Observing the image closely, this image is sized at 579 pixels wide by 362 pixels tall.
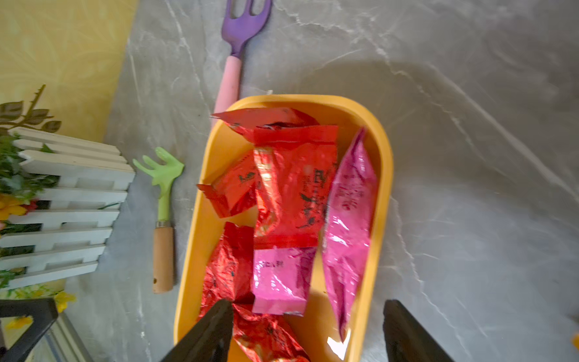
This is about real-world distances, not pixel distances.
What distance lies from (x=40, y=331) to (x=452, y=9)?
0.393 metres

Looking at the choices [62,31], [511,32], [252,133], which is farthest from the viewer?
[62,31]

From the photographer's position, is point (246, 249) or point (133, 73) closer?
point (246, 249)

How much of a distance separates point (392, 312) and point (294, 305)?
3.93 inches

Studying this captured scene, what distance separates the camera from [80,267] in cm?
40.2

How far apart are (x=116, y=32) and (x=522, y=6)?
63.9cm

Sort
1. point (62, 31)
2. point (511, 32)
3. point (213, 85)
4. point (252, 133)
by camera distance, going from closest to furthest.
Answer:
point (252, 133)
point (511, 32)
point (213, 85)
point (62, 31)

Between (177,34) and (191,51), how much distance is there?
57mm

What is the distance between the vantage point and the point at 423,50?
185 mm

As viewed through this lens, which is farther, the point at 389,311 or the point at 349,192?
the point at 349,192

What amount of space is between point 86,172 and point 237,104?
0.958ft

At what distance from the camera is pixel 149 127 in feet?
1.268

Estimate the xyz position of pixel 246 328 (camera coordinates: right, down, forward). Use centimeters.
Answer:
(-3.7, 12.0, 19.4)

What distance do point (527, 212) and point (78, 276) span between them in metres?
0.680

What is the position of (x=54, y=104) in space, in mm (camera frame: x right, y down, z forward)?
(-437, -133, 444)

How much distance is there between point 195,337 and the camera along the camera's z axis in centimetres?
7.2

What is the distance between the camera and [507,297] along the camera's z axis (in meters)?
0.141

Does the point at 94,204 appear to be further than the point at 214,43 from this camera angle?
Yes

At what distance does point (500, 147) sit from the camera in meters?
0.152

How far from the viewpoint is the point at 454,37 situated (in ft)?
0.572

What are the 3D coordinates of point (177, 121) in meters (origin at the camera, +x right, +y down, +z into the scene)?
(-0.170, -0.084, 0.350)

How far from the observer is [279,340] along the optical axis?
185mm

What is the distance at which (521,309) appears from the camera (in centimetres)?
13.7
